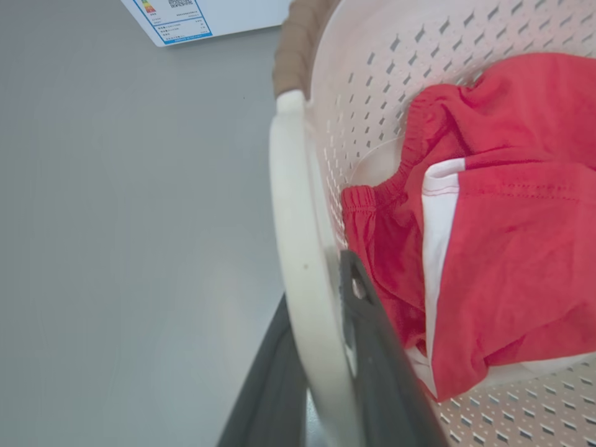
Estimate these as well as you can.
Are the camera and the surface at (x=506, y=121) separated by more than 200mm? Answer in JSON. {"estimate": false}
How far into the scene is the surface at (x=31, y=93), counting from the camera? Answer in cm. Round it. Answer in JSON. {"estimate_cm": 29}
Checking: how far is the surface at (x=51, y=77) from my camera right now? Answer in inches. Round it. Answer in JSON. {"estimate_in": 12}
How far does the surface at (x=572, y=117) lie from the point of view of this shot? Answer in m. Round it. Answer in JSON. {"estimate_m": 0.14}
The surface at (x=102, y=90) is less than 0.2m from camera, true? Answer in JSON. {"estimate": false}
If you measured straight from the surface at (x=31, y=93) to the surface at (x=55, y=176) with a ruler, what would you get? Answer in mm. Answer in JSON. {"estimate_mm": 89}
